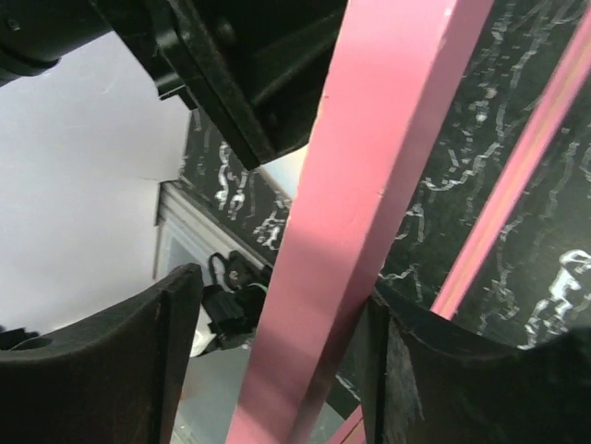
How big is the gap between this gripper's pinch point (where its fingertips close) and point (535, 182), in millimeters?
305

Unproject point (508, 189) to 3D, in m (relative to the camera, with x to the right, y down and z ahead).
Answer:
(0.190, -0.029, 0.358)

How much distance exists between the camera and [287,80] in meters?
0.103

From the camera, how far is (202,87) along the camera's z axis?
9.3cm

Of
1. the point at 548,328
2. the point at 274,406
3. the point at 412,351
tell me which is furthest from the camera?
the point at 548,328

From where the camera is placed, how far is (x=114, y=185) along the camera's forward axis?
68.8 centimetres

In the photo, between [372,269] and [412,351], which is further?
[372,269]

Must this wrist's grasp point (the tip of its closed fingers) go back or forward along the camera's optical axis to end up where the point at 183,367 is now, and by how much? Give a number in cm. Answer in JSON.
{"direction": "back", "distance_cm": 2.7}

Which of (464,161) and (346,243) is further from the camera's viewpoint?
(464,161)

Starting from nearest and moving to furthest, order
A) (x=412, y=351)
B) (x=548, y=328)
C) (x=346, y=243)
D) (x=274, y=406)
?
(x=412, y=351)
(x=346, y=243)
(x=274, y=406)
(x=548, y=328)

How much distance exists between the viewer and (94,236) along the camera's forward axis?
2.334ft

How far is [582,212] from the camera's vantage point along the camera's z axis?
0.333m

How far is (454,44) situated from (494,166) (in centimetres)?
32.9

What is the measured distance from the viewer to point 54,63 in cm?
13.1

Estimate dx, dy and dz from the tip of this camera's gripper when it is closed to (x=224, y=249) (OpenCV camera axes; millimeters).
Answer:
(-110, 27, 528)

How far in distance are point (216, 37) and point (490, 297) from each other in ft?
1.273

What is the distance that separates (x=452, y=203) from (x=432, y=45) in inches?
13.87

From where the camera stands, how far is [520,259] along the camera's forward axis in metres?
0.371

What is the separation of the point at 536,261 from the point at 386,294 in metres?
0.321

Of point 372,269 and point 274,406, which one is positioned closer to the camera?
point 372,269

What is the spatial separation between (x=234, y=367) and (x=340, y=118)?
63.4 cm

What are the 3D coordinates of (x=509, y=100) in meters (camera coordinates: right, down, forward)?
(0.190, -0.108, 0.355)

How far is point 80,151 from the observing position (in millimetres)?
616

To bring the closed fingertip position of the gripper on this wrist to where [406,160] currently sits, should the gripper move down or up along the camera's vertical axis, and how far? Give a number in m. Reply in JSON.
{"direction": "up", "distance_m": 0.033}

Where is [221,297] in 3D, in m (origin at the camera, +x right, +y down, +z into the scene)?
(-0.099, 0.100, 0.530)

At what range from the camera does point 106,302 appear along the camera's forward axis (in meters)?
0.808
